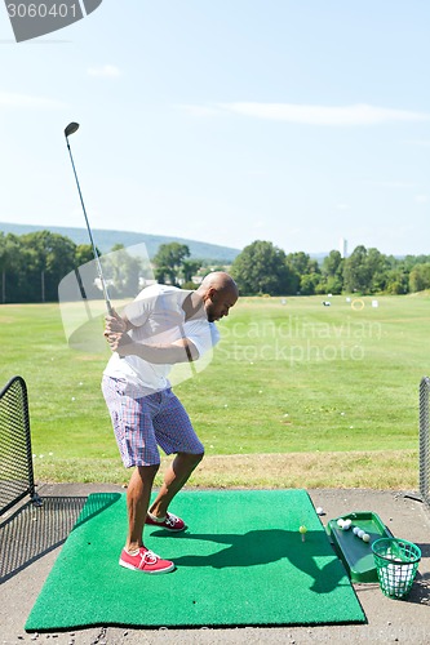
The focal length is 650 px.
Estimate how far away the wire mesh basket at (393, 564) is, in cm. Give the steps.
Edge pixels: (395, 537), (395, 599)
Actual size ≈ 30.3 cm
Size in pixels = 599 - 537 = 62 px
Distance = focal length · actual size / size in pixels = 650 · 30.3 / 62 = 317.7 cm
